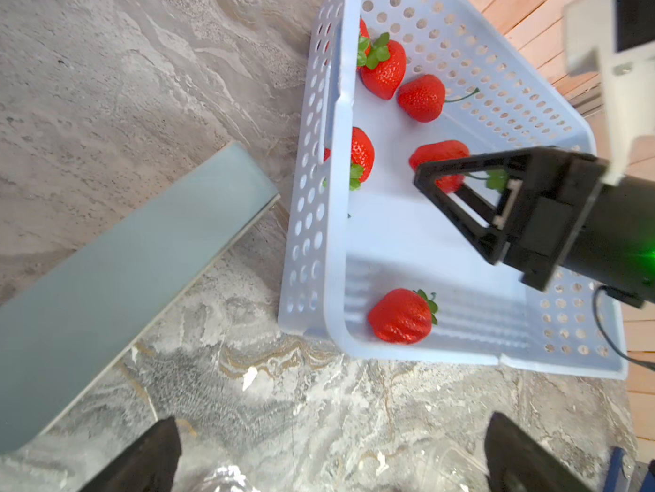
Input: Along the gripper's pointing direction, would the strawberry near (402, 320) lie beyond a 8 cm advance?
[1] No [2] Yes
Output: [2]
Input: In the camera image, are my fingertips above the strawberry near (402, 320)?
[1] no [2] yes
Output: [1]
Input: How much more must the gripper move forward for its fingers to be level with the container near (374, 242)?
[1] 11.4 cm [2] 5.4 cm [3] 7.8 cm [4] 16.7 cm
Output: [4]
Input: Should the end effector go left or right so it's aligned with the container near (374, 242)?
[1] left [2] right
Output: [2]
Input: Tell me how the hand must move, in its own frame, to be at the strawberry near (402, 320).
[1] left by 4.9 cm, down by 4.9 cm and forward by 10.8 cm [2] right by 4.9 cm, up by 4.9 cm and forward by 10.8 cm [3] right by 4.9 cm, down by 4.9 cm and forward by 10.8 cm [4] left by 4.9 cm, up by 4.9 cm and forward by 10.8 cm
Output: [3]
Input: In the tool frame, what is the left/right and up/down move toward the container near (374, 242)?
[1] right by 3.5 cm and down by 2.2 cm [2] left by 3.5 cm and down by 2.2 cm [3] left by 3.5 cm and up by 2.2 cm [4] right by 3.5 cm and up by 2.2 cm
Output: [1]
